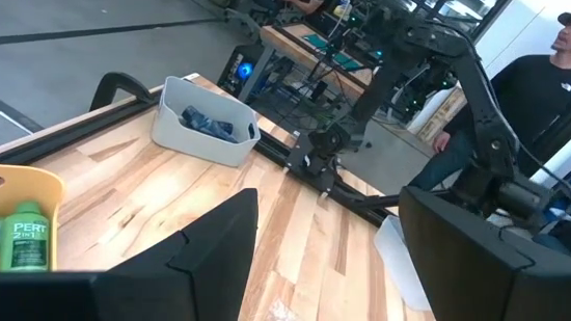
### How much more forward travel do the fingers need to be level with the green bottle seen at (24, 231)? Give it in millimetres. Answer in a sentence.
Projected onto the approach axis, the distance from the fingertips to the green bottle seen at (24, 231) comes to 176 mm.

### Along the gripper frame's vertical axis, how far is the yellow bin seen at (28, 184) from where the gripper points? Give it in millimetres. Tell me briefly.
It's 110 mm down.

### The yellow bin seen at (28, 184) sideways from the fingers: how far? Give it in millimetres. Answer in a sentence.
Laterally, the yellow bin lies away from the gripper tips by 298 mm to the left.

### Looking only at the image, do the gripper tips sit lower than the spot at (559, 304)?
No.

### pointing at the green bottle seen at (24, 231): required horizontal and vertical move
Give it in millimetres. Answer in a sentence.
Pointing the fingers straight at the green bottle seen at (24, 231) calls for a shift of 282 mm to the left and 141 mm down.

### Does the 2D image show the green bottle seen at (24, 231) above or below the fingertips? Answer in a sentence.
In the 2D image, the green bottle seen at (24, 231) is below the fingertips.

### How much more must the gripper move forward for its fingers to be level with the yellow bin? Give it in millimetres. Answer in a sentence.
The axial distance from the jaws to the yellow bin is 213 mm.

